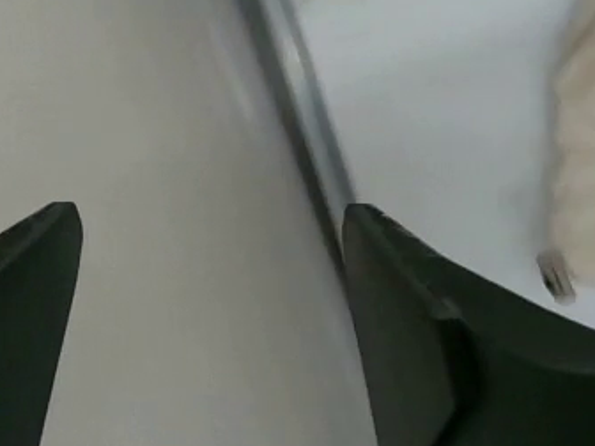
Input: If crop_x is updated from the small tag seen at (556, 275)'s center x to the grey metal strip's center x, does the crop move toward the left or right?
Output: left
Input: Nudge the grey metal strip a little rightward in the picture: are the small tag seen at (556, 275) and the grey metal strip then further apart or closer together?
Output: closer together
